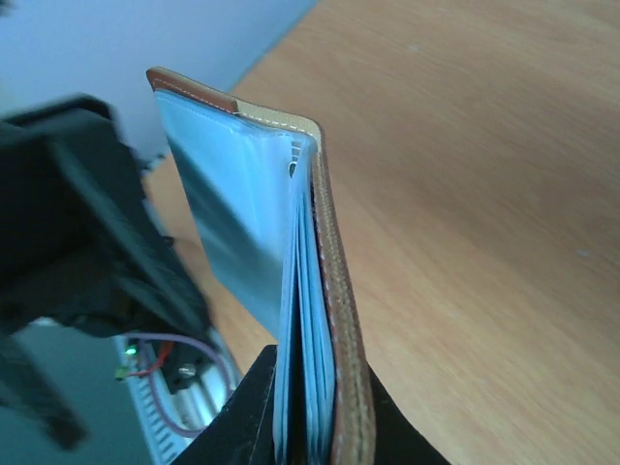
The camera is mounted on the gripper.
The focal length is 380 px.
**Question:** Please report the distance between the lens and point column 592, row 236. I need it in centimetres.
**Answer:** Maybe 30.3 centimeters.

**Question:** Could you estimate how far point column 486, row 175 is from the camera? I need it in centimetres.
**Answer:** Estimated at 35.9 centimeters.

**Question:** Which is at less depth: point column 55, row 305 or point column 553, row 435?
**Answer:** It's point column 55, row 305.

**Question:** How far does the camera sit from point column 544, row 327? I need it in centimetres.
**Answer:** It's about 29.5 centimeters away.

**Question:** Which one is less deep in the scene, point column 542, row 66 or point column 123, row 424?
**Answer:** It's point column 542, row 66.

